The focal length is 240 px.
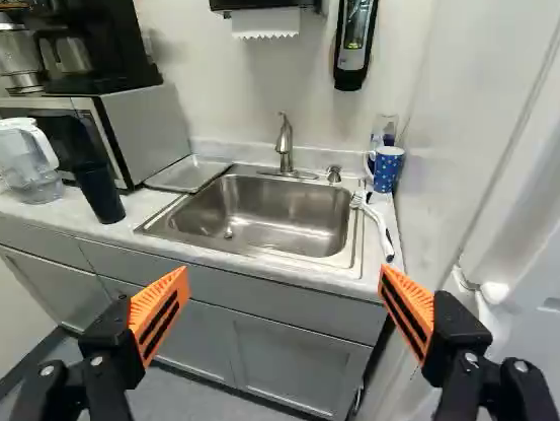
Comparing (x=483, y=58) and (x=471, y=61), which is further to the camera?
(x=471, y=61)

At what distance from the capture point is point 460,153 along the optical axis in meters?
0.350

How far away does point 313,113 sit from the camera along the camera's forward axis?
928 mm

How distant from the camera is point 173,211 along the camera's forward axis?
30.05 inches

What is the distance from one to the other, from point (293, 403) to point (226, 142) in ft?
3.560

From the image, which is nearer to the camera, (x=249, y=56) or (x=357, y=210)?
(x=357, y=210)

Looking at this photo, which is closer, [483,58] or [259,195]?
[483,58]

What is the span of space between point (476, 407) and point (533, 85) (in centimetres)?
27.0

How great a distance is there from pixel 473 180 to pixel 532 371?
0.267m

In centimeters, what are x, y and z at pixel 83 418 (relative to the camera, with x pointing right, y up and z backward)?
(-79.6, -84.1, -92.7)

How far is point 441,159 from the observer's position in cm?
42.9

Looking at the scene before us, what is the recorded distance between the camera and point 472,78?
0.345m

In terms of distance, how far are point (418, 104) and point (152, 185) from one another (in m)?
0.919

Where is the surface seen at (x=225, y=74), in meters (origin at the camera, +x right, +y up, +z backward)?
(-0.211, 0.524, -0.949)

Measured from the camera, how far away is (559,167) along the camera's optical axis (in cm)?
19.2

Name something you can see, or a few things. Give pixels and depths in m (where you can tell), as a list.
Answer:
- microwave (131,126): 0.819 m
- flat metal tray (188,173): 0.993 m
- water pitcher (24,161)
- black tumbler (100,193): 0.646 m
- white-handled brush (379,222): 0.669 m
- steel sink (272,212): 1.000 m

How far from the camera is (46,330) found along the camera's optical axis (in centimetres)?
118.6

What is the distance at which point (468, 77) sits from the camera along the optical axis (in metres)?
0.361
